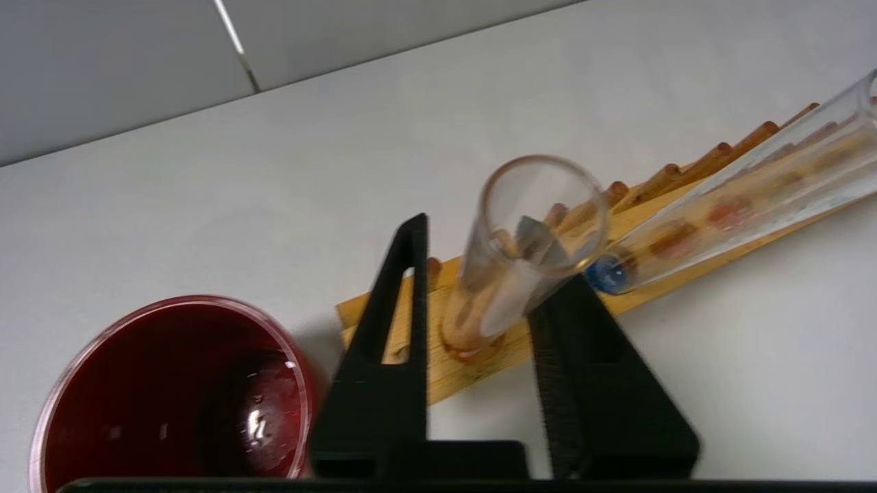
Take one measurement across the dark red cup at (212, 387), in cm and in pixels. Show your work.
True size ≈ 8.1 cm
Edges: (49, 398), (312, 381)
Size in the image = √((312 - 49)² + (398 - 381)²) = 264 px
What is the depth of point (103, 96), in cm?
25.1
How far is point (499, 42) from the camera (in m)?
0.322
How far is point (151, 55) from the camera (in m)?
0.240
